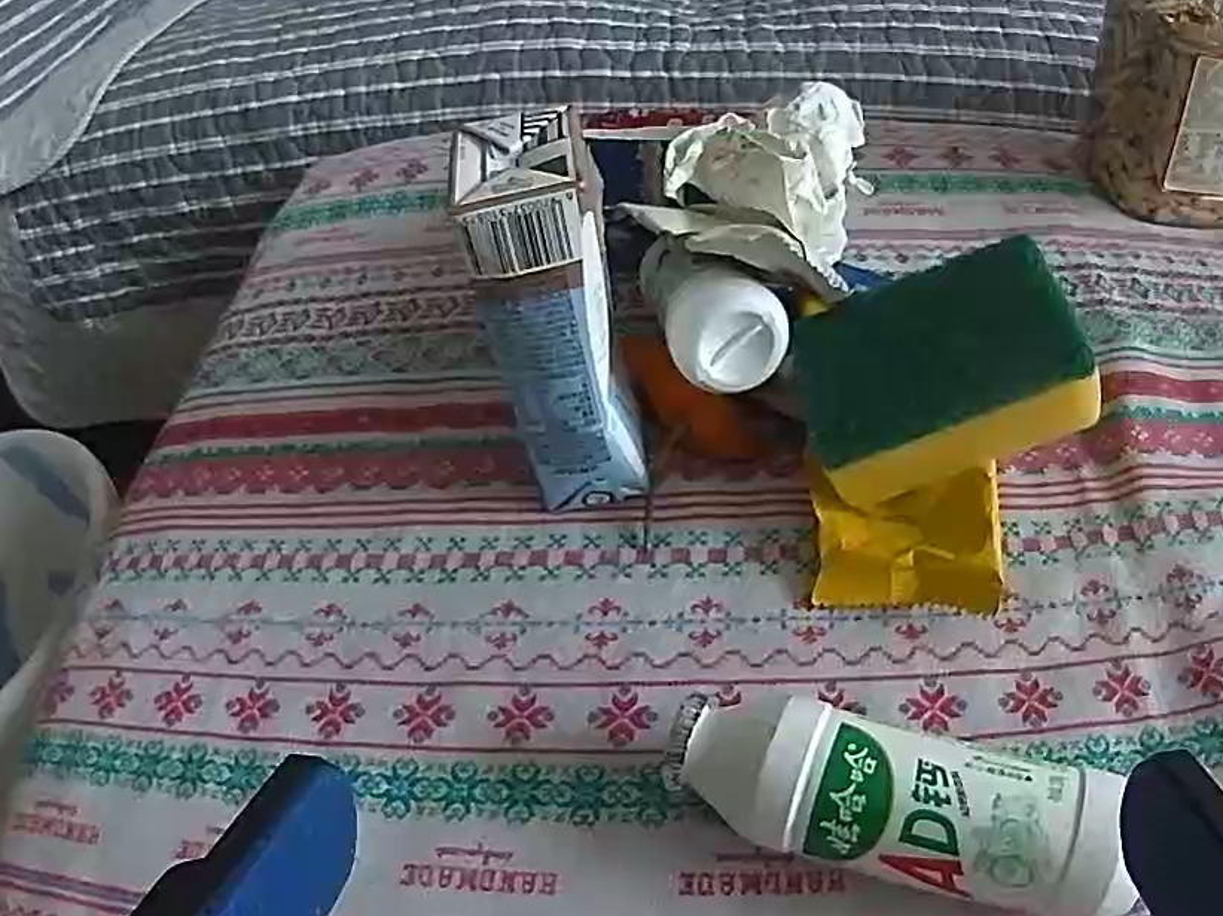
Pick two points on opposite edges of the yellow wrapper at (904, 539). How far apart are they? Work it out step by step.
True size ≈ 5.6 cm
Edges: (814, 539), (1002, 539)
Apparent size = 1002 - 814 = 188 px
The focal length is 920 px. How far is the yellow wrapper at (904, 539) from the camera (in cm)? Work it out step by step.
Distance = focal length · true size / apparent size = 920 · 5.6 / 188 = 27.4 cm
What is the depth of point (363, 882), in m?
0.21
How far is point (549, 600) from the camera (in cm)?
27.2
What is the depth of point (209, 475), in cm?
30.7
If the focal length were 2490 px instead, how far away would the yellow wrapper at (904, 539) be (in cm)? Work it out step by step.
Distance = focal length · true size / apparent size = 2490 · 5.6 / 188 = 74.2 cm
